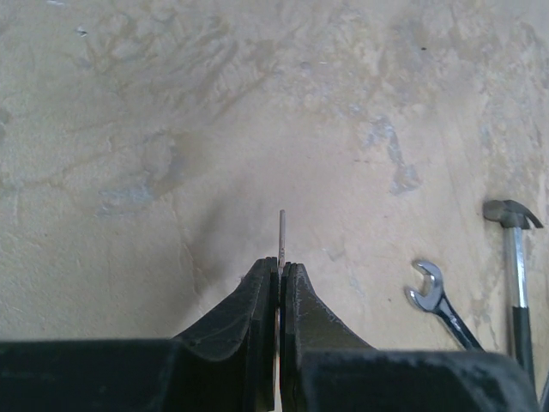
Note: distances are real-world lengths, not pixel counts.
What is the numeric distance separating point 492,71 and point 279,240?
0.27m

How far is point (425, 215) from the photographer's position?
25.4 centimetres

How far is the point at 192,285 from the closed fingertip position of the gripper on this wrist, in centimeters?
4.8

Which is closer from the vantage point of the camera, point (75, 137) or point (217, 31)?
point (75, 137)

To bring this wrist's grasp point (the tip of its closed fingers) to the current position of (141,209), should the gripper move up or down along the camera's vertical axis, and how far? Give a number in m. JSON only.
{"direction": "up", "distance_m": 0.024}

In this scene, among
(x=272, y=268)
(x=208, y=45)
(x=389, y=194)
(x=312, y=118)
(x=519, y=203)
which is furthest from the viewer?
(x=519, y=203)

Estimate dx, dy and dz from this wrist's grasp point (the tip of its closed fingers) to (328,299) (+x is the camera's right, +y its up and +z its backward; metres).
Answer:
(0.027, -0.028, -0.059)

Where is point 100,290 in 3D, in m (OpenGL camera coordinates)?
(-0.070, -0.034, -0.154)

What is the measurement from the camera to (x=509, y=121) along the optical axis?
12.76 inches

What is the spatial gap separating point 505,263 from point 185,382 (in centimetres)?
33.2

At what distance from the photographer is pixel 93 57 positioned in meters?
0.16

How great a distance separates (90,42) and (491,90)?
312 mm

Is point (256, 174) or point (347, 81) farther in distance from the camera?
point (347, 81)

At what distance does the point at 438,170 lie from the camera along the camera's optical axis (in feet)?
0.88

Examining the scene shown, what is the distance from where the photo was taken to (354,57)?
236mm

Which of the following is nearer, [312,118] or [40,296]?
[40,296]

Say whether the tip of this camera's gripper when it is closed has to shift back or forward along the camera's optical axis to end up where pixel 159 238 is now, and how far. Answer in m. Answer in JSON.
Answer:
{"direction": "forward", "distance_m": 0.019}

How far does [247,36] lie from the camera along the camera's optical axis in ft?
0.65

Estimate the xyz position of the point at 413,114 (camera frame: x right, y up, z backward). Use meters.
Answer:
(0.100, 0.066, -0.258)

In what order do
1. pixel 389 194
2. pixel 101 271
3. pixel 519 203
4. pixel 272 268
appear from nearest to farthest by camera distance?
pixel 272 268 < pixel 101 271 < pixel 389 194 < pixel 519 203

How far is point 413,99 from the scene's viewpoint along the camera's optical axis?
0.26 meters

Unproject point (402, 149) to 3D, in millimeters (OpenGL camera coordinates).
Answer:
(89, 39, -249)

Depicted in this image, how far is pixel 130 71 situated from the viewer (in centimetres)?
16.9

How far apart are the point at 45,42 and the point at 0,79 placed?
0.02 meters

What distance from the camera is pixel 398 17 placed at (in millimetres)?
261

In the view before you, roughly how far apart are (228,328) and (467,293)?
24.9cm

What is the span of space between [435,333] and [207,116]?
207 mm
